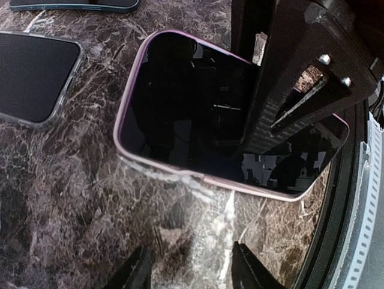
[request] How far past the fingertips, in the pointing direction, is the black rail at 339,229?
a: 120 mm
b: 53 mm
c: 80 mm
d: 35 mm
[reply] b
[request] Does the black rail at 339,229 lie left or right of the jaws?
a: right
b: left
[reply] a
